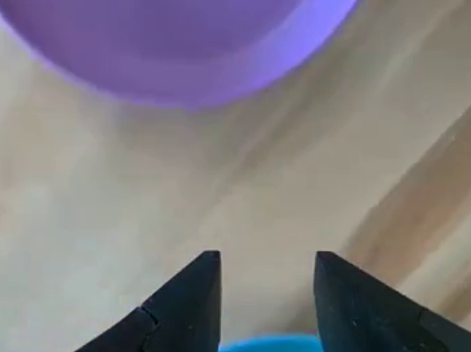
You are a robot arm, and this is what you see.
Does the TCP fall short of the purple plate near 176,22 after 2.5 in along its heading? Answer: yes
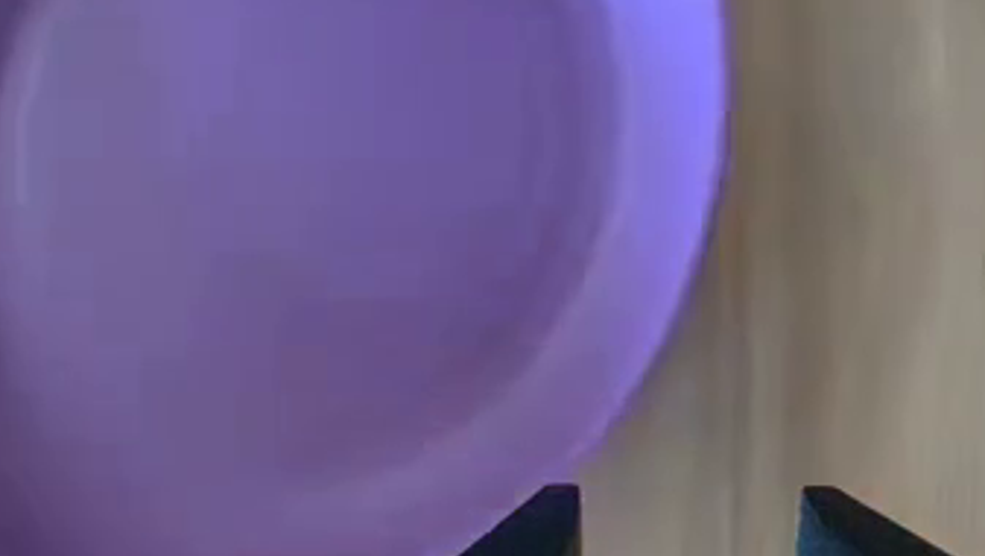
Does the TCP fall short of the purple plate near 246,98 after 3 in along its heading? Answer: yes
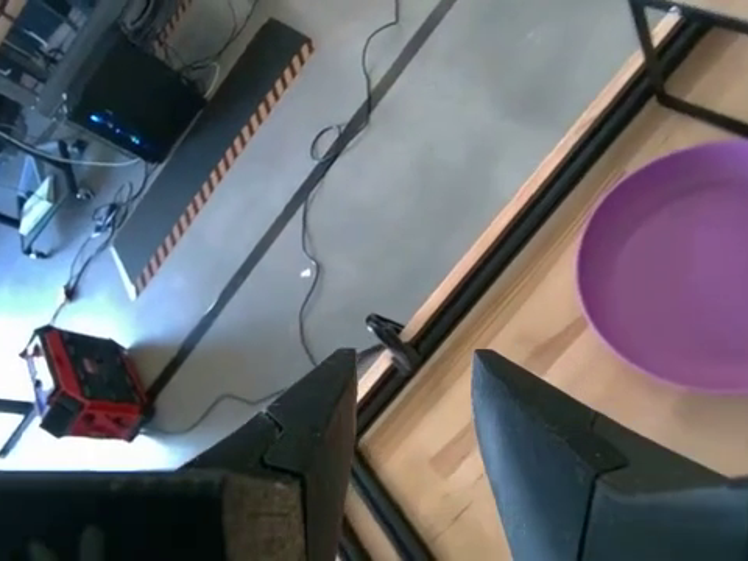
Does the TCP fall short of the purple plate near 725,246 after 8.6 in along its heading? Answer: yes
